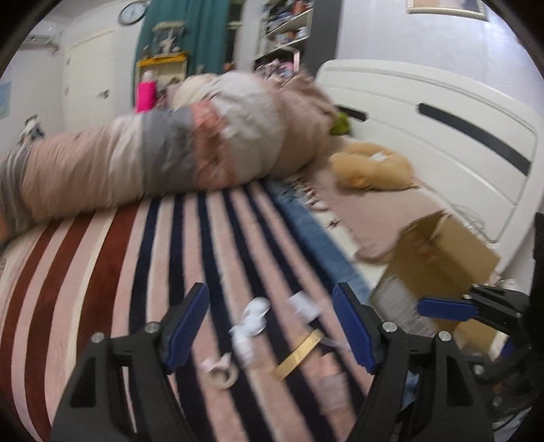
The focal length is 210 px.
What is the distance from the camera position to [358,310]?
8.8 centimetres

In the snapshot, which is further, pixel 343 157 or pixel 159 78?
pixel 159 78

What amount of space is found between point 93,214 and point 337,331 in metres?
0.652

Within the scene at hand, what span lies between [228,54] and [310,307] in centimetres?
304.1

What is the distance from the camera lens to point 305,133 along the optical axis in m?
0.572

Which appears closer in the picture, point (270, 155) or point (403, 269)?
point (403, 269)

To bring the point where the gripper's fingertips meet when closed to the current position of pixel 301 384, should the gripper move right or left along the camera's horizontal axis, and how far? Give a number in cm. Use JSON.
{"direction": "right", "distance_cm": 4.0}

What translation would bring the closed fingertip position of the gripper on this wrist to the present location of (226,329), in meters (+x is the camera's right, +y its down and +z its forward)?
(-0.064, 0.109, 0.144)

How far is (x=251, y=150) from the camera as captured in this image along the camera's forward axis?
0.530 meters

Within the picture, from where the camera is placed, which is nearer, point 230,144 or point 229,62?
point 230,144

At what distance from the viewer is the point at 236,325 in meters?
0.282

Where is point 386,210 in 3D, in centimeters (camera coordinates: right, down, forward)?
(27.4, -4.6, 44.1)

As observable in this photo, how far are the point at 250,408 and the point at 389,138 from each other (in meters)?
1.016

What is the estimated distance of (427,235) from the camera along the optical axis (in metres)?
0.292

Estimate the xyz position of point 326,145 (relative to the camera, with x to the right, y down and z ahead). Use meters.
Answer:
(0.184, -0.286, 0.643)

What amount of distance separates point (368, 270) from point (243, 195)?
0.394 metres

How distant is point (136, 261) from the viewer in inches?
13.71

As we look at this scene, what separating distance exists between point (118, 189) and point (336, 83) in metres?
1.270

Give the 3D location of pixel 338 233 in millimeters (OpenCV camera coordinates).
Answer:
(163, 8, 491)

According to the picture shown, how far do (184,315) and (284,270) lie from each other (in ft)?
1.016

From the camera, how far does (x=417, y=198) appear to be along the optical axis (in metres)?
0.472

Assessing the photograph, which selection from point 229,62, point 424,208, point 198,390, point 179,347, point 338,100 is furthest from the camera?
point 229,62

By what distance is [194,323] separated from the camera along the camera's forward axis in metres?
0.091

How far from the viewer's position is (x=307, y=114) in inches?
22.00

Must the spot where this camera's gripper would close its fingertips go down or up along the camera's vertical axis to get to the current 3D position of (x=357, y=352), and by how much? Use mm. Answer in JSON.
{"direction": "down", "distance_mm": 18}

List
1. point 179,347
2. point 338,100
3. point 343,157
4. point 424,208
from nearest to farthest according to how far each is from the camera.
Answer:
point 179,347 < point 424,208 < point 343,157 < point 338,100

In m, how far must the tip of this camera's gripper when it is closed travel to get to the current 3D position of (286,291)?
0.228
